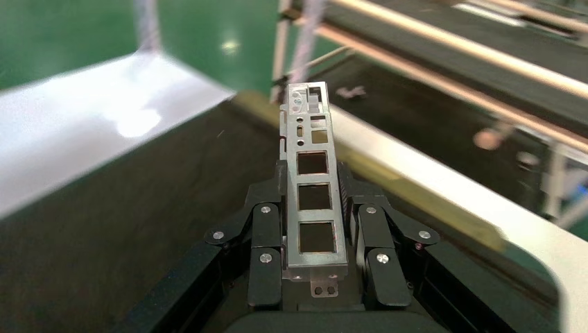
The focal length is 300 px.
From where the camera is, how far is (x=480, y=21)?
4.036 ft

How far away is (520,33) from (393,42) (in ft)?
2.227

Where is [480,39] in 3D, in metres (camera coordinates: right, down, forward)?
(0.658, -0.460, 1.056)

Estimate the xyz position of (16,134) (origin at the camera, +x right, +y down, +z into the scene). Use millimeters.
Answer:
(-454, -58, 489)

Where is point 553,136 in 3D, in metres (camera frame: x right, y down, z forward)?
(0.661, -0.086, 0.763)

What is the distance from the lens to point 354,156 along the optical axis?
1.463 feet

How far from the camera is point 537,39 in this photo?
114.8cm

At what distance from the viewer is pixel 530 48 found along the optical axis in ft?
3.474

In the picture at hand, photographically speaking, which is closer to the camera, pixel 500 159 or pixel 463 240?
pixel 463 240

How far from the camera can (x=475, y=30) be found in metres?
1.132

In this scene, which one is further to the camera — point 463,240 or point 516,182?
point 516,182

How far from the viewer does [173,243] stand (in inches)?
12.47

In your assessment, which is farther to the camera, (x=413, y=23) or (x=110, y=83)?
(x=413, y=23)

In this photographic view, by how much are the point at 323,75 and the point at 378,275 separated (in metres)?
1.389

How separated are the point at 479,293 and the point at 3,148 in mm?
641

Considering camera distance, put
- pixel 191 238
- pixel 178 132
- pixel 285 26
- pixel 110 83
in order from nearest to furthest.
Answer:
pixel 191 238 → pixel 178 132 → pixel 110 83 → pixel 285 26

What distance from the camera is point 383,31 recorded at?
0.920 meters

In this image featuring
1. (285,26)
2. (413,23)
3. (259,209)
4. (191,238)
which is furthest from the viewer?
(285,26)

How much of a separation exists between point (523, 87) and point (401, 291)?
3.047 feet

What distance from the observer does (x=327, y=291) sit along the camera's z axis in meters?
0.144

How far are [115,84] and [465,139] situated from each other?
4.399ft

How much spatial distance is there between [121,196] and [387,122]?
113.4 cm

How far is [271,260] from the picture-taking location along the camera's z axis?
9.8 cm
